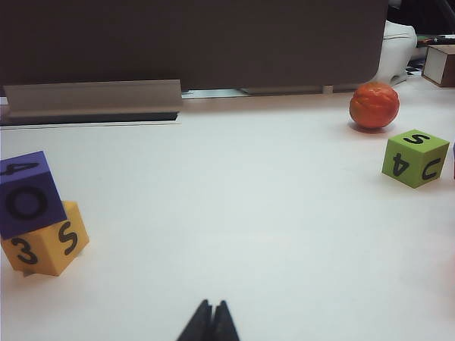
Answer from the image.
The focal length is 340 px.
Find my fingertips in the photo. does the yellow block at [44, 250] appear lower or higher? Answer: higher
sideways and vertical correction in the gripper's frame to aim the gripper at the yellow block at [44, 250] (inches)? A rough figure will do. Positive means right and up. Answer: [-7, -5]
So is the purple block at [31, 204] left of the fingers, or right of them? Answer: left
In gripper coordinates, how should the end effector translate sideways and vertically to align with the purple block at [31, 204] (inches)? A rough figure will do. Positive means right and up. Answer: [-7, -3]
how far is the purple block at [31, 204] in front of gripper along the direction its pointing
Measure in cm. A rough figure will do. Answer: 17
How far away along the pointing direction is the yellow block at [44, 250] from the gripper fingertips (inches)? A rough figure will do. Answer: 6
